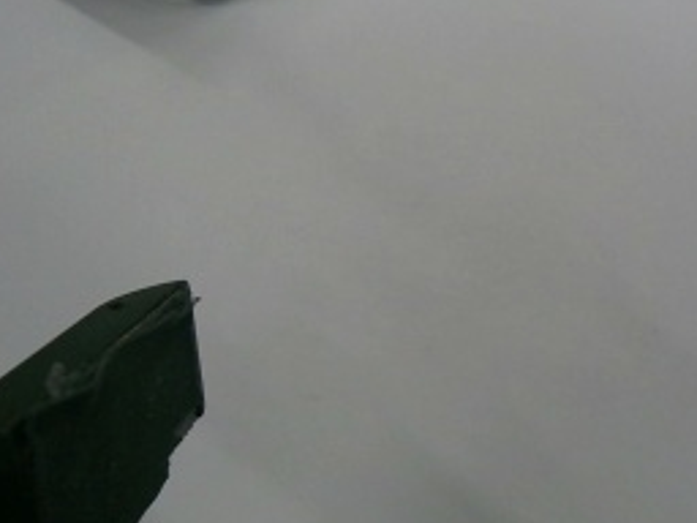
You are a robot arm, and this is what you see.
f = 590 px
**Question:** Check if the surface at [349, 262] is closer to camera than the surface at [300, 151]. Write 1 for yes and 0 for no.
**Answer:** 1

**Question:** From where this photo was taken, how far away is the surface at [668, 213]?
**Answer:** 20.7 centimeters

**Question:** Tell me how far into the scene the surface at [398, 246] sits, measured from the camera.
**Answer:** 20.7 centimeters

**Question:** what depth is the surface at [499, 350] at
**Answer:** 18.2 centimeters

